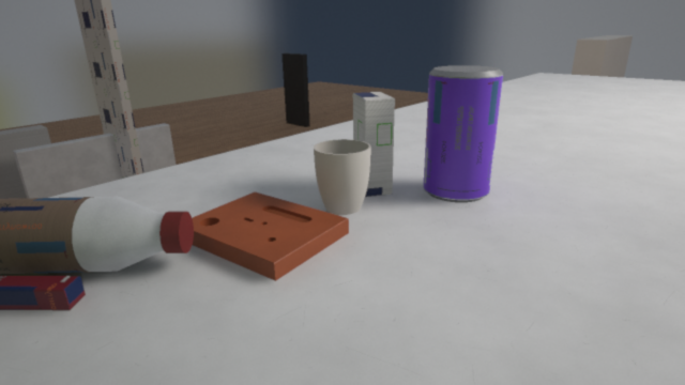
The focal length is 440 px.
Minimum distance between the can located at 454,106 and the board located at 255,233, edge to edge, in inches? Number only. 4.3
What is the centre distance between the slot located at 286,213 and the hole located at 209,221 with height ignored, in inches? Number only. 2.5
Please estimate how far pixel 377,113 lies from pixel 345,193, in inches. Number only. 3.3
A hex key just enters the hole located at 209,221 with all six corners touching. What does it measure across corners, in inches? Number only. 0.6
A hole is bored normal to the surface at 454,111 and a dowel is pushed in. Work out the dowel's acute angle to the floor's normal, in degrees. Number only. 90
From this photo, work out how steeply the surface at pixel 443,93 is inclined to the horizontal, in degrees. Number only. 90
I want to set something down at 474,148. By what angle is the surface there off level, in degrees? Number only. 90
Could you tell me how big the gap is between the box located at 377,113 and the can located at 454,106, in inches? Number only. 1.3
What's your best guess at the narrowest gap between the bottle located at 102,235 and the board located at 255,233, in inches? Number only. 0.4
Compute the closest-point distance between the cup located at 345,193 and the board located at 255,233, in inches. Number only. 0.8
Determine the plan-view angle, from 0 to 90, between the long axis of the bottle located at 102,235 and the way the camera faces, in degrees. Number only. 90
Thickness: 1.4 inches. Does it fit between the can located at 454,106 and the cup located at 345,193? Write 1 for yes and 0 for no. 1
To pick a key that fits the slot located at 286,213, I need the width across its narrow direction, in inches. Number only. 0.5
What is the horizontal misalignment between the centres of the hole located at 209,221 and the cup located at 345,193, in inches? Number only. 4.8
